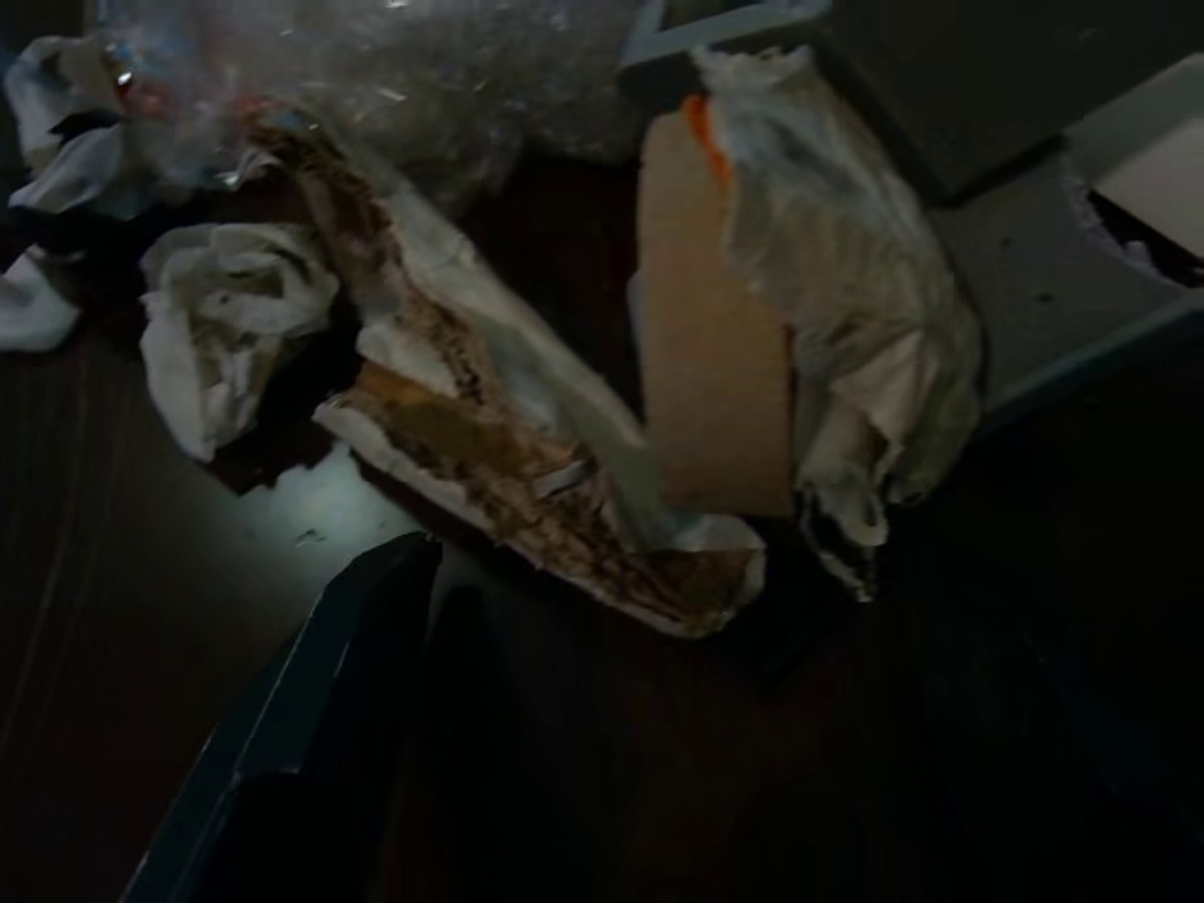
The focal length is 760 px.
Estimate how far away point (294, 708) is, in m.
0.07
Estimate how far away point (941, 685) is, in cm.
8.6
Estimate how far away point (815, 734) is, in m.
0.10
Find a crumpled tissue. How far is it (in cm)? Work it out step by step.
Pixel: (226, 330)
Opposite edges: (239, 224), (239, 437)
Apparent size = 437 − 224 = 213 px
Physical size ≈ 3.8 cm
Depth = focal length × physical size / apparent size = 760 × 3.8 / 213 = 13.6 cm
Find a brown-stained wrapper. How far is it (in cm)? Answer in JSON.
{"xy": [525, 490], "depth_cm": 10.7}
